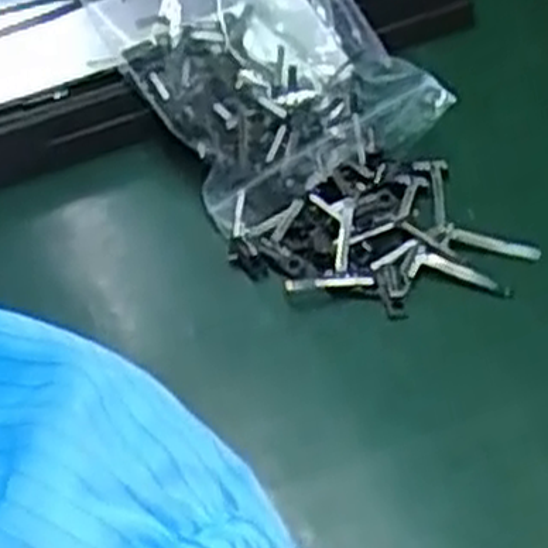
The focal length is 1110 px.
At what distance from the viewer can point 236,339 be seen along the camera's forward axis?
1.139 feet

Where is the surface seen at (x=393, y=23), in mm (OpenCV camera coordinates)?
(48, -101, 447)

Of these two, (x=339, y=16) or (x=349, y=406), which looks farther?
(x=339, y=16)

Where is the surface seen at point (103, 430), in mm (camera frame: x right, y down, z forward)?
(-33, 30, 218)

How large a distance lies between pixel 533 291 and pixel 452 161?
0.211 feet

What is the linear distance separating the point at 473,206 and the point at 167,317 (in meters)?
0.12

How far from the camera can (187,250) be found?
37.9 centimetres

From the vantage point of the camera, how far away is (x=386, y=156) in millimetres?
390

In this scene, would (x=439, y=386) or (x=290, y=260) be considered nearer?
(x=439, y=386)

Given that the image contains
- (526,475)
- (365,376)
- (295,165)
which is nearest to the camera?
(526,475)

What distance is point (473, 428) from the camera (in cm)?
31.8

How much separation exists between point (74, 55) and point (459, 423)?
224 mm

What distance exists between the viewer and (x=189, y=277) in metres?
0.37

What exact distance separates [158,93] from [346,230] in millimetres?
92

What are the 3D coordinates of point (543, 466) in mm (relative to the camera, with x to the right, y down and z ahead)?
(72, 51, 304)

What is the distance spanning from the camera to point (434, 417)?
323 mm

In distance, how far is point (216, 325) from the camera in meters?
0.35

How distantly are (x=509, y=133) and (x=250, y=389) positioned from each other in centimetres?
13.8

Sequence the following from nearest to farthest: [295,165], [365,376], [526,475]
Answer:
1. [526,475]
2. [365,376]
3. [295,165]

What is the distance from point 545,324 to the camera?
33.7 centimetres

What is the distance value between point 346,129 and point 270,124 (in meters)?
0.03

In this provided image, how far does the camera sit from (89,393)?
22.6 centimetres

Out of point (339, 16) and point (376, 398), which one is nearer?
point (376, 398)
